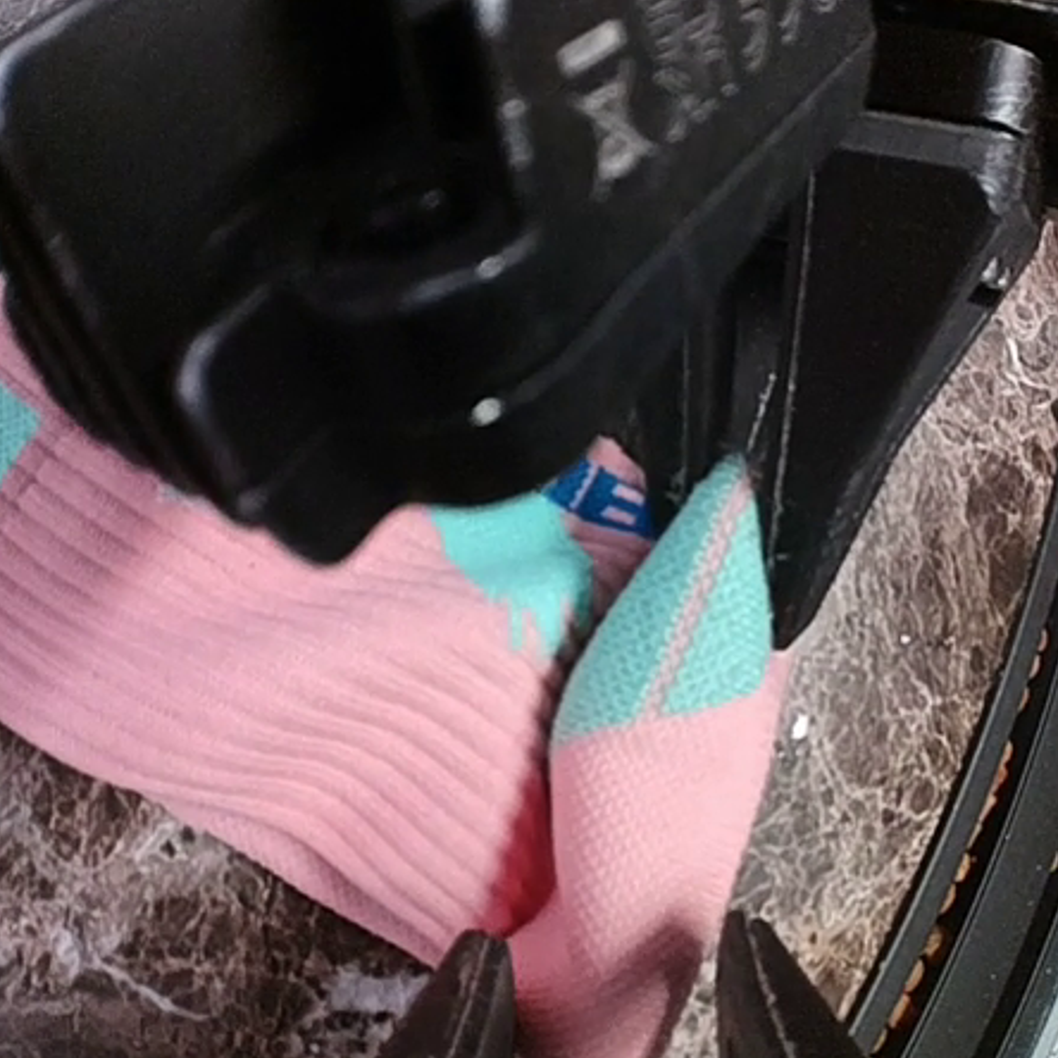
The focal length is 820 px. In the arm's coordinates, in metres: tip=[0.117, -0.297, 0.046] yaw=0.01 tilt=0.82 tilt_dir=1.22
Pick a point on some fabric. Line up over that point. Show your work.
Fabric: pixel (370, 723)
Where the gripper would land: (603, 947)
Offset right in the picture ~ -0.029 m
Offset up in the picture ~ 0.029 m
Picture right, in the arm's axes = (cos(yaw), sin(yaw)) = (cos(0.01), sin(0.01)) = (1.000, 0.010)
Picture up, in the arm's axes = (-sin(yaw), cos(yaw)) = (-0.010, 1.000)
Move = offset right * picture right + offset up * picture up = -0.029 * (1.000, 0.010) + 0.029 * (-0.010, 1.000) = (-0.029, 0.029) m
New position = tip + move = (0.117, -0.297) + (-0.029, 0.029) = (0.088, -0.268) m
Distance to move = sqrt((-0.029)**2 + 0.029**2) = 0.041 m
Lined up before the move (within 0.02 m)? 0.041 >= 0.02, so no
